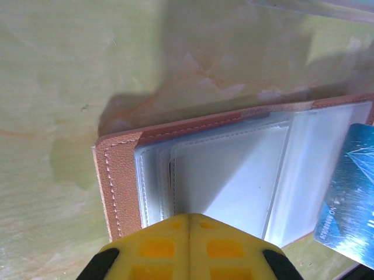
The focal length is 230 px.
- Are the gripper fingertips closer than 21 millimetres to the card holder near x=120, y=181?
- no
